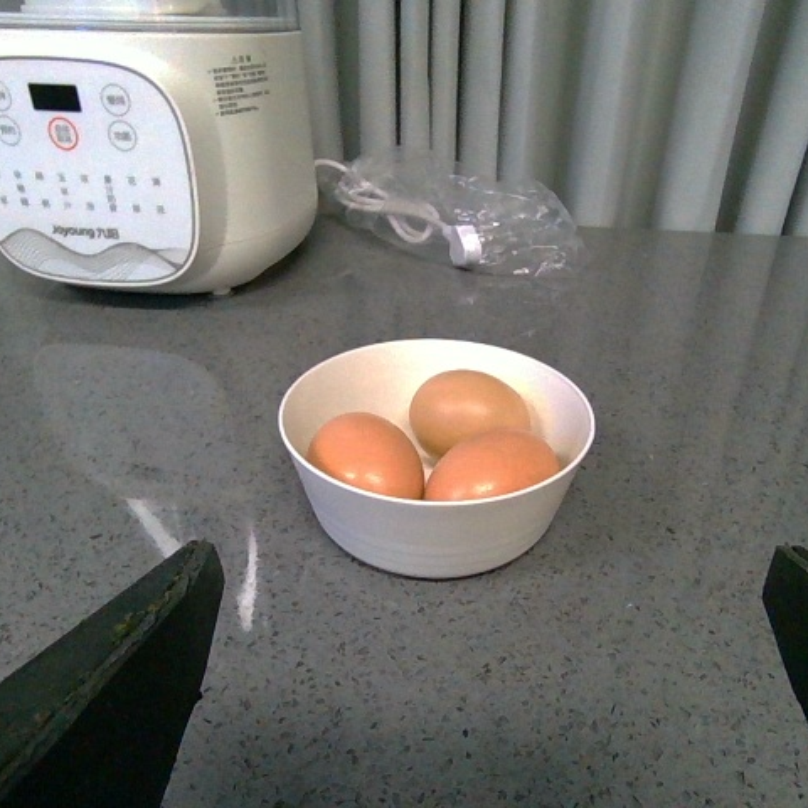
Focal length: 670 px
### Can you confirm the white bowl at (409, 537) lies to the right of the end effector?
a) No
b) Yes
a) No

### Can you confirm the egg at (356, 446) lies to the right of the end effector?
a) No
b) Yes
a) No

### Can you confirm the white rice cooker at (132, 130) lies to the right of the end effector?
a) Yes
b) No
b) No

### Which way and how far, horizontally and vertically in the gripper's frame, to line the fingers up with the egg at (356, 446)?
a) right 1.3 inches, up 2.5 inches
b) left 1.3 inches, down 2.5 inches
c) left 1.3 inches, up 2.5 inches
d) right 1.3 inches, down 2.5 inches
b) left 1.3 inches, down 2.5 inches

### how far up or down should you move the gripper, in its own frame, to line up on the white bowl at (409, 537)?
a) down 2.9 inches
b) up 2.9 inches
a) down 2.9 inches

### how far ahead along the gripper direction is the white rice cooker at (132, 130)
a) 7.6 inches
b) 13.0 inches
b) 13.0 inches

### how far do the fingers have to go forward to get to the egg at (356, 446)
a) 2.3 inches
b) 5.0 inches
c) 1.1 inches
b) 5.0 inches

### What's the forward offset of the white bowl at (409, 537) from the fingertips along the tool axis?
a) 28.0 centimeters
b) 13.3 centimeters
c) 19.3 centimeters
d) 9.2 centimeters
d) 9.2 centimeters

